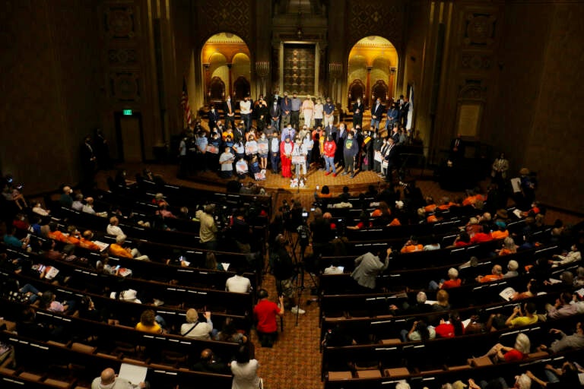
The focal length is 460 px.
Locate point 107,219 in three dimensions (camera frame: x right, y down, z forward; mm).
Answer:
(-4233, 567, 10516)

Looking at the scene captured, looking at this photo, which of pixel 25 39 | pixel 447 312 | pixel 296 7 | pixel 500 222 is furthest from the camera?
pixel 296 7

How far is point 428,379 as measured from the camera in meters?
5.86

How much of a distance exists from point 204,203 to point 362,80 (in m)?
15.9

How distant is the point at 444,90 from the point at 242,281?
12505 mm

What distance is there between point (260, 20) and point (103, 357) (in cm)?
1792

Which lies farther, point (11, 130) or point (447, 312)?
point (11, 130)

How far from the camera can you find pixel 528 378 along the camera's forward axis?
18.8 ft

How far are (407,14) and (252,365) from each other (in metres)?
19.5

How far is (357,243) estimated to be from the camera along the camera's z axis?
9.73 m

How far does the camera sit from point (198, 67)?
71.3ft

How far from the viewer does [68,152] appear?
14.9 m

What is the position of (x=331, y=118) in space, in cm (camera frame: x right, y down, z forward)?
(149, -285, 1711)

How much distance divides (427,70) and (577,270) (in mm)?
10686

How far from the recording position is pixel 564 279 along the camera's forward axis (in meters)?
8.05

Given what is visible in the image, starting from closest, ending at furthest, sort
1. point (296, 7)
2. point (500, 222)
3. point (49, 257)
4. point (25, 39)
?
point (49, 257) < point (500, 222) < point (25, 39) < point (296, 7)

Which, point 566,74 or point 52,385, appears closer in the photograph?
point 52,385

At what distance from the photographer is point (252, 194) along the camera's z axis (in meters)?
12.5

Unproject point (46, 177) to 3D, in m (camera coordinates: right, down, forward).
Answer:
(-7.82, -0.55, 14.62)

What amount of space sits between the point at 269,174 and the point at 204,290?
8964 millimetres

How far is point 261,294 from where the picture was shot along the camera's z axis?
7.41 m

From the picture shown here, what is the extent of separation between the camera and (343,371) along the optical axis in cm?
673

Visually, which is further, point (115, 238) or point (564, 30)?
point (564, 30)
